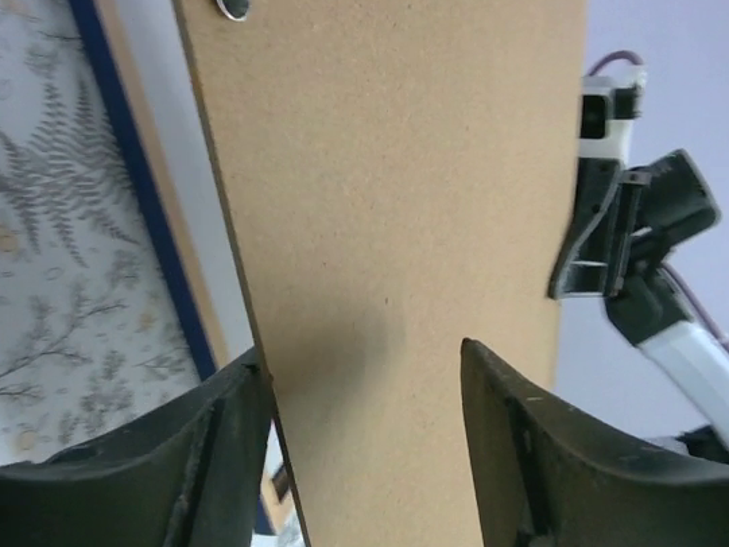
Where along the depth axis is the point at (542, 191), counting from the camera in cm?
29.3 cm
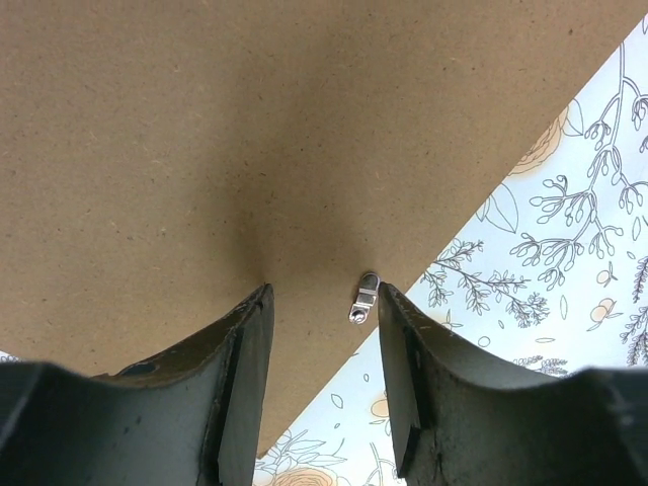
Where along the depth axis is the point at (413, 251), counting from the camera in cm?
16.1 cm
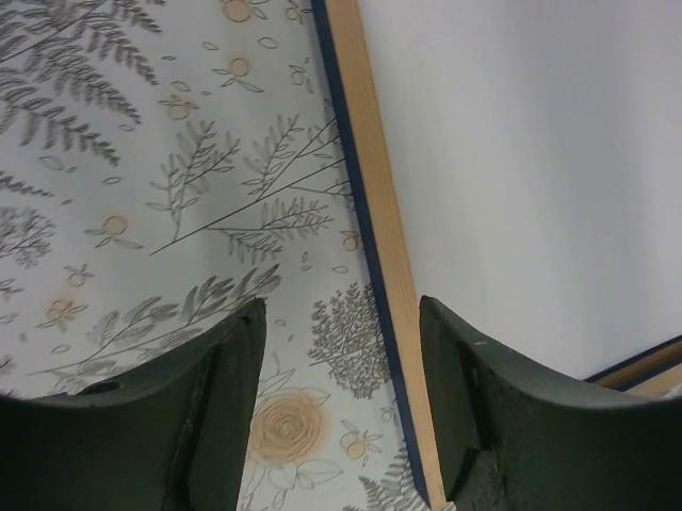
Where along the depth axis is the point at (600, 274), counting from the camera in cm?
27.4 cm
